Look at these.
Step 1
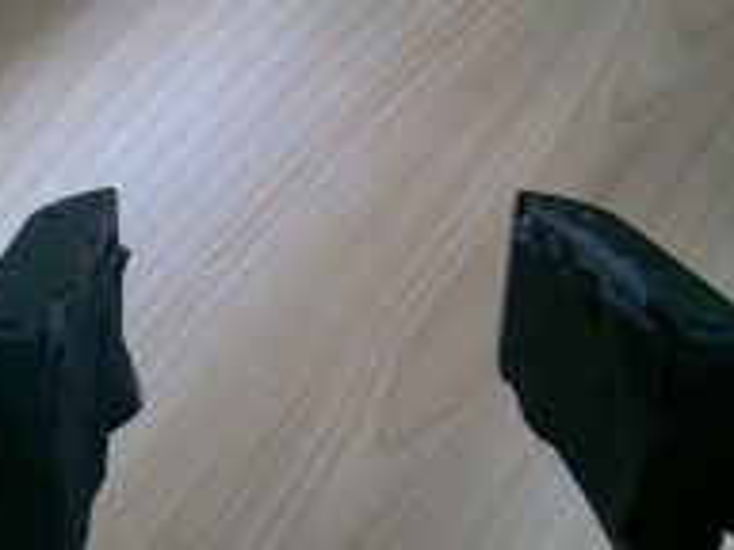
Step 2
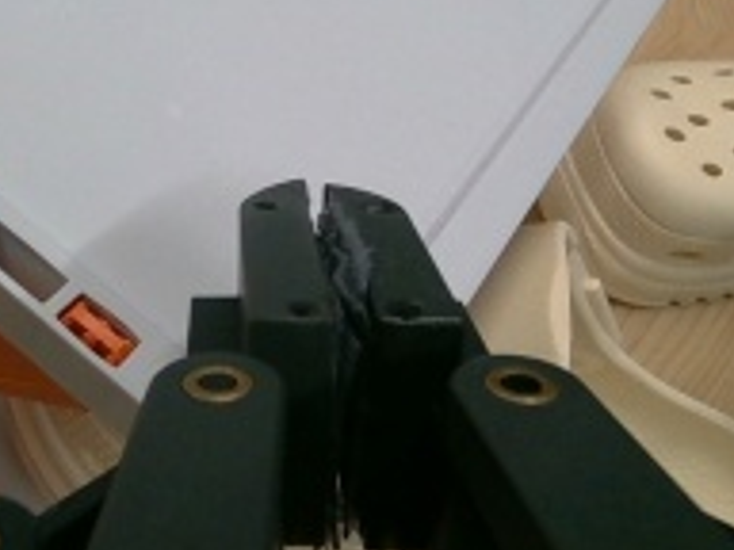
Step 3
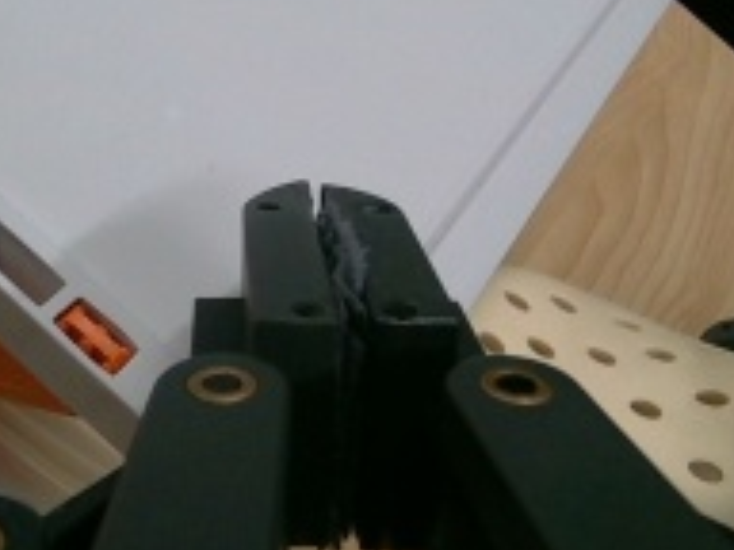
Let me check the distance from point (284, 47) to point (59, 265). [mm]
58 mm
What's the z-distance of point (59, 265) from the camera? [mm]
97 mm
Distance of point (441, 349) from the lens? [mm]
81 mm
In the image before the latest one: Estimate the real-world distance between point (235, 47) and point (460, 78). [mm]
41 mm
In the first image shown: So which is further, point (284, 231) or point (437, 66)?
point (437, 66)
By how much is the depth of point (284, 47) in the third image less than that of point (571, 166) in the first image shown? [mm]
113 mm
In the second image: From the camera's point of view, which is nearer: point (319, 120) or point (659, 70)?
point (319, 120)
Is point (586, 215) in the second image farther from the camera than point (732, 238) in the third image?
no
